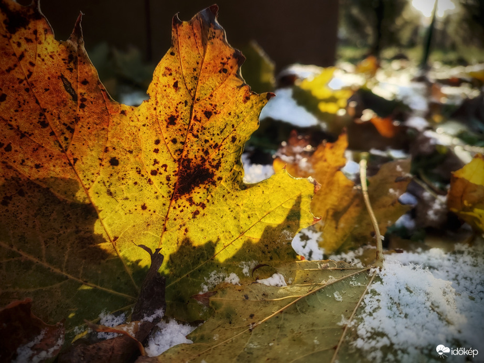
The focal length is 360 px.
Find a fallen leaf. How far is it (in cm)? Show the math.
Position in the image: (348, 197)
Opposite edges: (276, 158), (395, 220)
Apparent span = √((395 − 276)² + (220 − 158)²) = 134 px
Physical span ≈ 7.8 cm
Distance from the camera = focal length × physical span ÷ apparent span = 360 × 7.8 ÷ 134 = 21.0 cm
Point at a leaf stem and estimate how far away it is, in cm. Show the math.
Position in the image: (370, 210)
Opposite edges: (362, 153), (382, 267)
Apparent span = √((382 − 362)² + (267 − 153)²) = 116 px
Physical span ≈ 6.4 cm
Distance from the camera = focal length × physical span ÷ apparent span = 360 × 6.4 ÷ 116 = 19.9 cm
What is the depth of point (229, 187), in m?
0.166
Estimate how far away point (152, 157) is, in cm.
15.9
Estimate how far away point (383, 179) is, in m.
0.220
